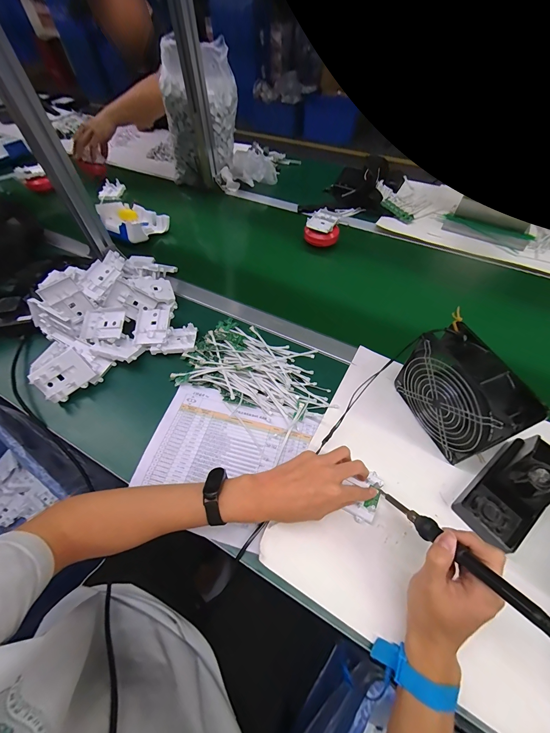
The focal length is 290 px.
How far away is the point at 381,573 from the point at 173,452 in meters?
0.323

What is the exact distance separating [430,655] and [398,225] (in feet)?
2.728

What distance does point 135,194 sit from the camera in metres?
0.901

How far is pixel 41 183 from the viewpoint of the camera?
84.7 cm

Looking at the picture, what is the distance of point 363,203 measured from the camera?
78.9cm

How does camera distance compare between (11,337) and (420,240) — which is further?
(420,240)

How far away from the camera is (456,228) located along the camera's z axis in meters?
0.734

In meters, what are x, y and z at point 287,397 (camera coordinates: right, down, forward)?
(0.020, 0.051, 0.474)

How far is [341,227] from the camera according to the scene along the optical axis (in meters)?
0.757

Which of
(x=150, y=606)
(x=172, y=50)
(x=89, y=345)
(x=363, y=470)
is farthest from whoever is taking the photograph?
(x=172, y=50)

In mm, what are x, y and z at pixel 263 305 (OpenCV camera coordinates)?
(-54, -274, 1288)

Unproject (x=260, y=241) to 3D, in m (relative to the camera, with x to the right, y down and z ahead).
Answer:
(-0.052, -0.457, 1.044)

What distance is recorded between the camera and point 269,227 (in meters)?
0.994

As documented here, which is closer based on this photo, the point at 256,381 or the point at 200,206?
the point at 256,381

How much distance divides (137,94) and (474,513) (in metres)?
1.240

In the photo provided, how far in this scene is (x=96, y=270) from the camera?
1.875 feet

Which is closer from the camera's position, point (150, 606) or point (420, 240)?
point (150, 606)

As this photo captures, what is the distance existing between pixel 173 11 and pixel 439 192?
2.524 feet

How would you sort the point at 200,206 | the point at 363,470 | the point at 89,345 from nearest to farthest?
the point at 363,470, the point at 89,345, the point at 200,206

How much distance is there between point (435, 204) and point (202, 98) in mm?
669

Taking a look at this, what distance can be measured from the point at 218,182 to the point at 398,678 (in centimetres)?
106.9

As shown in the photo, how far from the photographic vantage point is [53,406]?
1.566 ft

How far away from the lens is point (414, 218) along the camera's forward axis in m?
0.770
